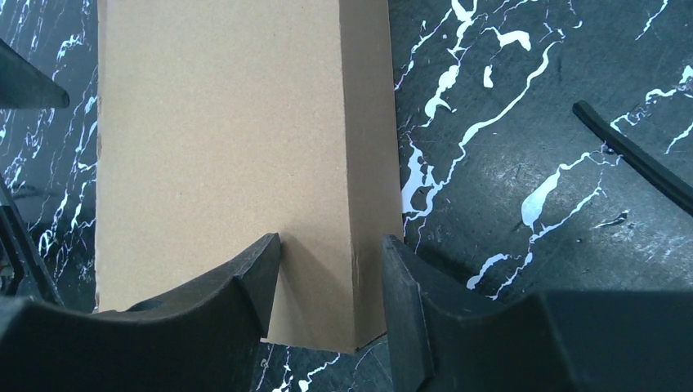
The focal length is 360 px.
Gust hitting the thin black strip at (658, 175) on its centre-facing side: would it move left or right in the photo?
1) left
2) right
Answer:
2)
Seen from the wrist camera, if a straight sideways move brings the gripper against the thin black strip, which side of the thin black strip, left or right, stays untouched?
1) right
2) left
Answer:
1)
